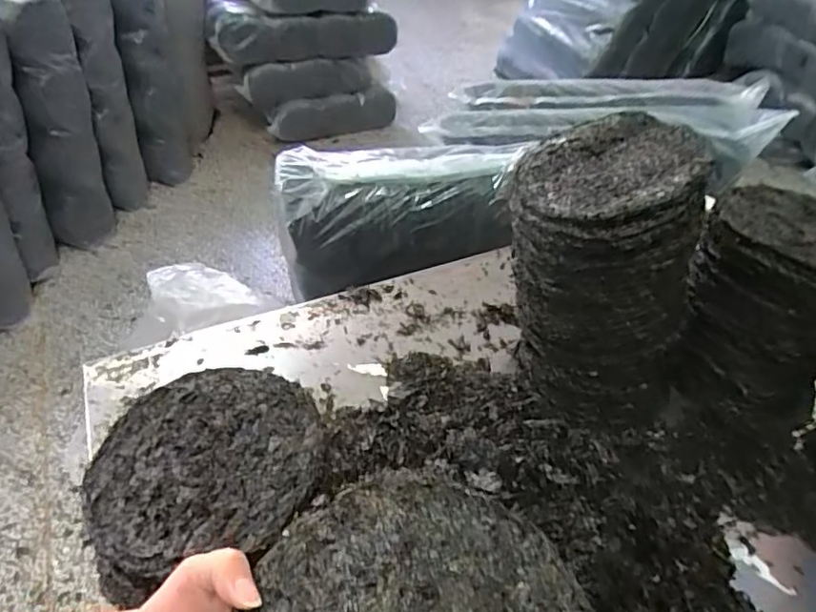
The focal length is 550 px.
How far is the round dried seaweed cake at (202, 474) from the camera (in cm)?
48.7
